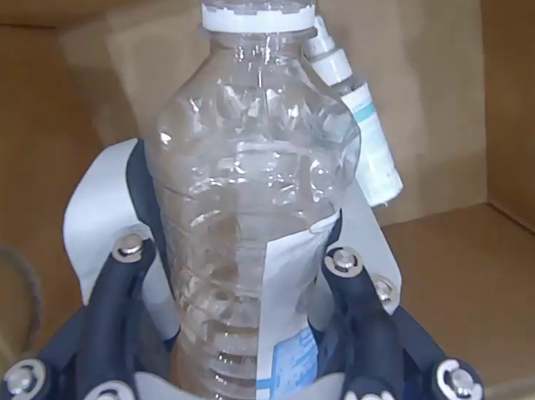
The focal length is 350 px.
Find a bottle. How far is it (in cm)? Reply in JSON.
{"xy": [251, 152], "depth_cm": 8.9}
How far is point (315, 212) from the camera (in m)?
0.096
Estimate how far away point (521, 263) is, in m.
0.223
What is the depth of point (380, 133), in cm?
23.5
